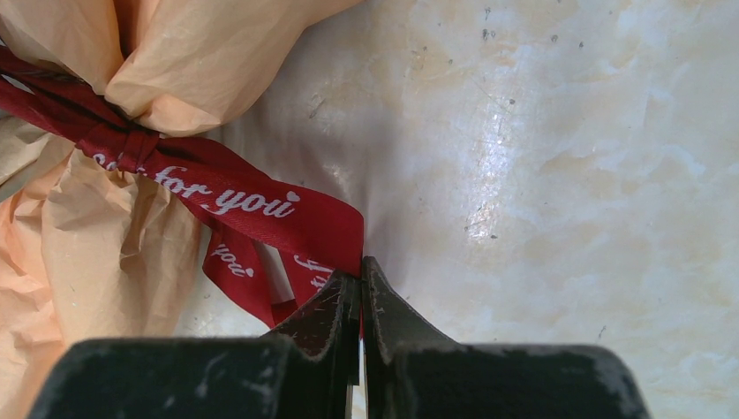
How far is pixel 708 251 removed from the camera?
0.16m

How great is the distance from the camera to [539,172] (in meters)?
0.15

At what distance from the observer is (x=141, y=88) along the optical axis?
0.301 ft

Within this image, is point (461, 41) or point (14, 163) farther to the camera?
point (461, 41)

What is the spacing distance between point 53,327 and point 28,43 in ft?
0.40

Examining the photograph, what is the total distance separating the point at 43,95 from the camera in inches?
3.80

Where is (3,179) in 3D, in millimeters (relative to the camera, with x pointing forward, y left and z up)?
(111, 107, 9)

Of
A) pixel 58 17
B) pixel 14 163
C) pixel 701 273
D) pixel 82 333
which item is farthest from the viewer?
pixel 701 273

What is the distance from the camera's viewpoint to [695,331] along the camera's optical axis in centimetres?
17.3

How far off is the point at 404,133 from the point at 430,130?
10 mm

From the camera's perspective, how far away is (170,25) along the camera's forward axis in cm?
7.6

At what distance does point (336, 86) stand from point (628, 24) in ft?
0.35

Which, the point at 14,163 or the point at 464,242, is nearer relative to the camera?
the point at 14,163

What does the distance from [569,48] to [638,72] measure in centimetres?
2.8

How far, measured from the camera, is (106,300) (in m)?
0.13

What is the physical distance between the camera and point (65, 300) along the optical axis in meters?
0.12

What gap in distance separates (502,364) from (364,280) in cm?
8.3

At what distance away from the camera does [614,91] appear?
143mm

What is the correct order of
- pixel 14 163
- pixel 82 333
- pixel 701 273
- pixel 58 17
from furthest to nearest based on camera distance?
1. pixel 701 273
2. pixel 82 333
3. pixel 14 163
4. pixel 58 17

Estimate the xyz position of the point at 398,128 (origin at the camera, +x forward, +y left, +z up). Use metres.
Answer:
(0.154, -0.012, 0.033)

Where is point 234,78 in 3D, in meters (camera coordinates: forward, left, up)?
(0.092, 0.033, 0.032)

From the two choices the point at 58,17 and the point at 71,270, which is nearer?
the point at 58,17

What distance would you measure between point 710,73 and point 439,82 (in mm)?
98
